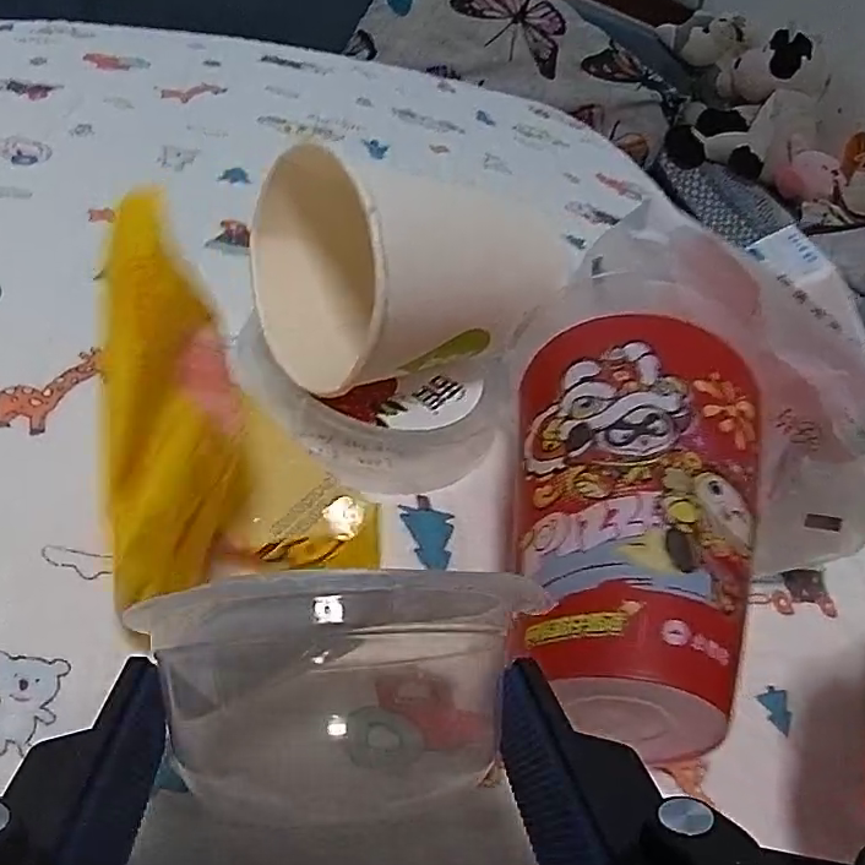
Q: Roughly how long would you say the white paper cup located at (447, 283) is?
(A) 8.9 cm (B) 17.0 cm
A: A
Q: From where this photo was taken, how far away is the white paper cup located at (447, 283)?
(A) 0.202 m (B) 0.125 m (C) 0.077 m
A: A
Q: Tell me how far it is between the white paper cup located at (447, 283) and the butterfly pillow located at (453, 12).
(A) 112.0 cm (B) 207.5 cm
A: A
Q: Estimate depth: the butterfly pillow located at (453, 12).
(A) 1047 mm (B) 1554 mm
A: A
